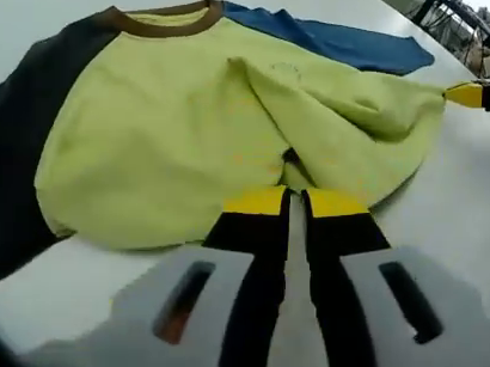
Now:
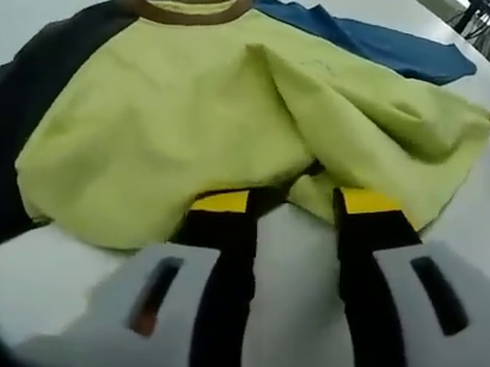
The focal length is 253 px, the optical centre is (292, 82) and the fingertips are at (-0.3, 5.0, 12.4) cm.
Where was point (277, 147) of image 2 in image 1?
[264, 148]
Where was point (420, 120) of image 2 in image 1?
[379, 111]
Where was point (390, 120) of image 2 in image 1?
[355, 114]
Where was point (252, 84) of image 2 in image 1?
[233, 91]
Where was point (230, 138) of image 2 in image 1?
[220, 141]
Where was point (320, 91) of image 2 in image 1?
[292, 93]
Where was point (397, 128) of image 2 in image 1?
[361, 120]
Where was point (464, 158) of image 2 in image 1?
[422, 136]
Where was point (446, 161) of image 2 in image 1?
[405, 140]
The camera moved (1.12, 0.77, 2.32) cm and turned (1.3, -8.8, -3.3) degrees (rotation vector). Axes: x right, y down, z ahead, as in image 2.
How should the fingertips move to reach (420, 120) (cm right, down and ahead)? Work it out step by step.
Match in image 1: (379, 111)
Lens distortion: too large to triangulate
Depth by eye ≈ 15.7 cm
Right of the camera ≈ 8.8 cm
Down from the camera ≈ 2.6 cm
From the fingertips = (right, down, depth) - fingertips = (8.8, 2.6, 15.7) - (-0.3, 5.0, 12.4) = (9.1, -2.4, 3.3) cm
Is that point where the fingertips would close? no
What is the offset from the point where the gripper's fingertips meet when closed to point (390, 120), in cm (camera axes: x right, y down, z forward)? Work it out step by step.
Match in image 1: (355, 114)
Lens distortion: small
Without the rotation = (355, 114) rotated by (-1.3, 8.8, 3.3) degrees = (396, 127)
Disparity in y = 127 - 120 = 7 px, too small to triangulate
Depth by eye ≈ 15.9 cm
Right of the camera ≈ 6.5 cm
Down from the camera ≈ 2.5 cm
From the fingertips = (right, down, depth) - fingertips = (6.5, 2.5, 15.9) - (-0.3, 5.0, 12.4) = (6.8, -2.5, 3.5) cm
Is that point where the fingertips would close? no
